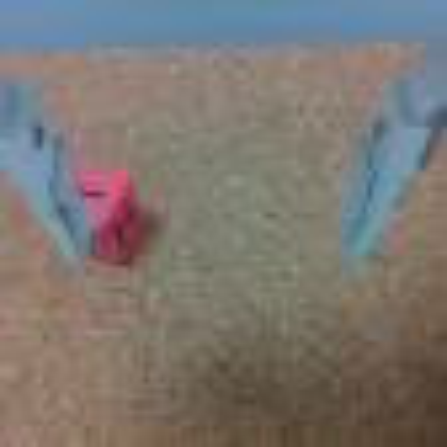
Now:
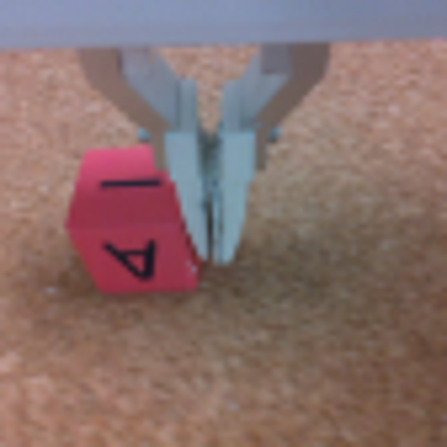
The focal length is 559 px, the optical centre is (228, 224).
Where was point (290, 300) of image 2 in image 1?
out of view
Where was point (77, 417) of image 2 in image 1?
out of view
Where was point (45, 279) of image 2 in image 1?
out of view
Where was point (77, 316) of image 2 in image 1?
out of view
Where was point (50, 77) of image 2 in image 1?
out of view
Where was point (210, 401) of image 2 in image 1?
out of view
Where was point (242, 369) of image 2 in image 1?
out of view
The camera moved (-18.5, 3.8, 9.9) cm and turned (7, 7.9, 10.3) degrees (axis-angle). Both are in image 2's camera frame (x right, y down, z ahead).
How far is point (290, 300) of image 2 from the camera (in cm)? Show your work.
In image 1: out of view, so can't triangulate
Estimated depth ≈ 18.6 cm
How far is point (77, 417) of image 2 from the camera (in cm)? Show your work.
In image 1: out of view, so can't triangulate
Estimated depth ≈ 16.6 cm
